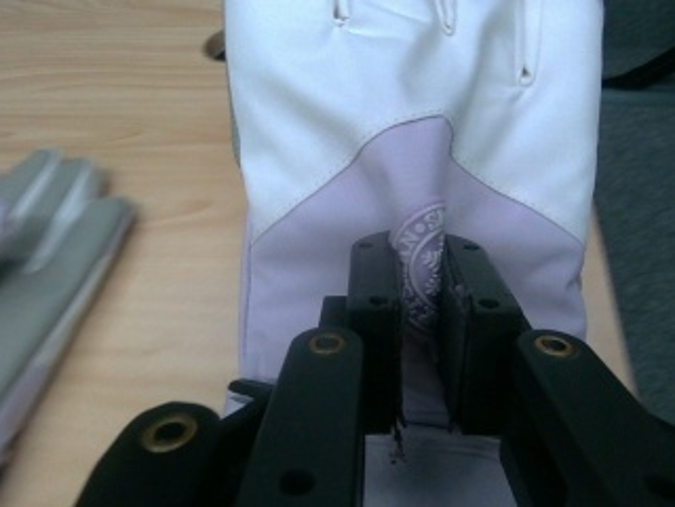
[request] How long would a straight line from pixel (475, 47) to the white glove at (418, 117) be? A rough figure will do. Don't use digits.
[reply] three centimetres
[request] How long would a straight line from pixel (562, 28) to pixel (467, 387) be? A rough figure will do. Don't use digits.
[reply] eleven centimetres
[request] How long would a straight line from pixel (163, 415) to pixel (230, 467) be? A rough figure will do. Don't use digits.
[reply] one centimetre
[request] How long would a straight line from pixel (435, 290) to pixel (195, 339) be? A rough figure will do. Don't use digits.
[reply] seventeen centimetres
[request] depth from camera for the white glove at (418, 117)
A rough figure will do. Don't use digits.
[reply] ten centimetres
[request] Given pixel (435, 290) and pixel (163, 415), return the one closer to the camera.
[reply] pixel (163, 415)
